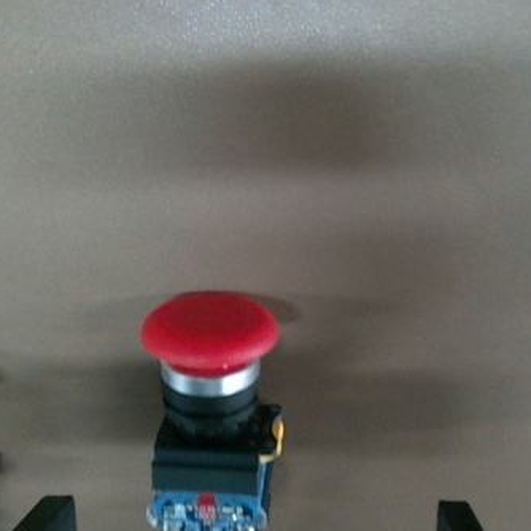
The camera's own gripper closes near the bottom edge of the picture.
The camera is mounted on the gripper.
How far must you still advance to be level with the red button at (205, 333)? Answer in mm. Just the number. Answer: 13
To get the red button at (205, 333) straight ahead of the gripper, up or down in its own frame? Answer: up
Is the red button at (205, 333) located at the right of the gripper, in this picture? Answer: no
